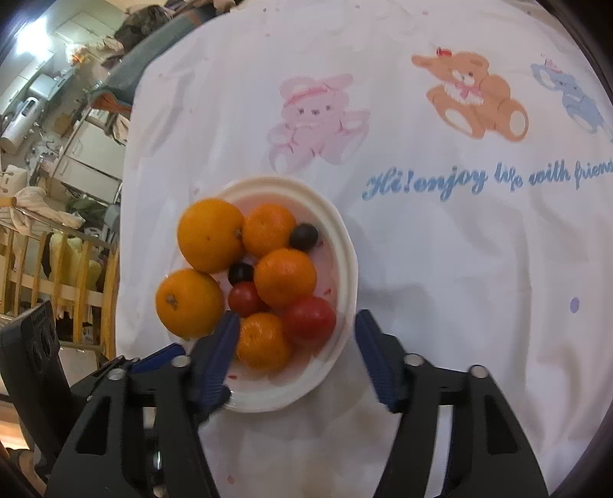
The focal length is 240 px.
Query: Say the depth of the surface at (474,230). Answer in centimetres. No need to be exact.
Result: 12
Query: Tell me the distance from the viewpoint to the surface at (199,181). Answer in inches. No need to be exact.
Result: 10
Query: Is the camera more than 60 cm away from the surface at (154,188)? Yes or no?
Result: no
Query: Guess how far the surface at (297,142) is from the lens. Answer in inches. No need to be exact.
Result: 8
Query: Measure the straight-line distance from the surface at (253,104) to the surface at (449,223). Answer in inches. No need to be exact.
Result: 10
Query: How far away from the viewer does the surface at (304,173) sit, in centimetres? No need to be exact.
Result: 20
